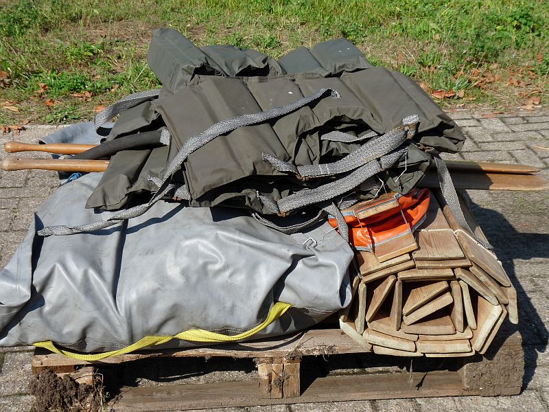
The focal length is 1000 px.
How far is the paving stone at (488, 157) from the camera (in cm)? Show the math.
Opposite edges: (462, 155), (512, 157)
Real span ≈ 20.8 cm
Span in the image = √((512 - 462)² + (157 - 155)²) = 50 px
Distance from the camera = focal length × real span / span in the image = 1000 × 20.8 / 50 = 416.0 cm
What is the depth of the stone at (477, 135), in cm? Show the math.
Opposite edges: (462, 129), (492, 140)
Real span ≈ 14.3 cm
Span in the image = √((492 - 462)² + (140 - 129)²) = 32 px
Distance from the camera = focal length × real span / span in the image = 1000 × 14.3 / 32 = 446.9 cm
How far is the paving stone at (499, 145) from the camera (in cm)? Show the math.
Opposite edges: (479, 147), (525, 145)
Real span ≈ 19.4 cm
Span in the image = √((525 - 479)² + (147 - 145)²) = 46 px
Distance from the camera = focal length × real span / span in the image = 1000 × 19.4 / 46 = 421.7 cm
